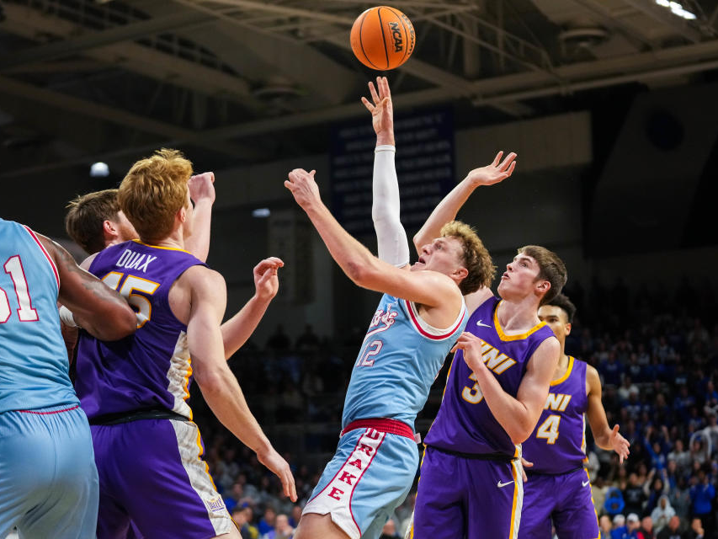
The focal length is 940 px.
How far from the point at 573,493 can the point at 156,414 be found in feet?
11.8

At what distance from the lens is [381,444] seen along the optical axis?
443 centimetres

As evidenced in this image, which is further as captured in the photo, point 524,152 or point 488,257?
point 524,152

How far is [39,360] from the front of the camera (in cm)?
345

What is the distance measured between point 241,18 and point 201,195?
13780 mm

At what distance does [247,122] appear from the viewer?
23.5 meters

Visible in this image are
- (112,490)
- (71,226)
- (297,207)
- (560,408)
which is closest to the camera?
(112,490)

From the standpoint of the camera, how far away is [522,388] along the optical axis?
17.8 feet

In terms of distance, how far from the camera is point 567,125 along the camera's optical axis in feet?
70.0

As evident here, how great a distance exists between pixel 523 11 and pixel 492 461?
14.9 meters

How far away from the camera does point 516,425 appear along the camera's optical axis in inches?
202

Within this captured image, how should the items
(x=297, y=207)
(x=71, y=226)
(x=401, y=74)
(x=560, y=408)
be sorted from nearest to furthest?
(x=71, y=226) < (x=560, y=408) < (x=401, y=74) < (x=297, y=207)

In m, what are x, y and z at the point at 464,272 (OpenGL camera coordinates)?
(0.57, -0.02, -5.08)

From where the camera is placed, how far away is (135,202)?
3863 millimetres

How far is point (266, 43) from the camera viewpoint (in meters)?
19.5

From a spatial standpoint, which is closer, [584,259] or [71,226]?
[71,226]

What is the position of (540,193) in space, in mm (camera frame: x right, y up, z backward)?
(4602, 1928, -23853)

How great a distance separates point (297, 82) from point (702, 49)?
846cm

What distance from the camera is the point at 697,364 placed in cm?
1895

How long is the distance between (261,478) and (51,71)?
10053 mm

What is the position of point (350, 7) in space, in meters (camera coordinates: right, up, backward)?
(-0.16, 4.92, -17.64)

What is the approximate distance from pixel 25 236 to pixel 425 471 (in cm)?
278

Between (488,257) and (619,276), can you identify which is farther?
(619,276)
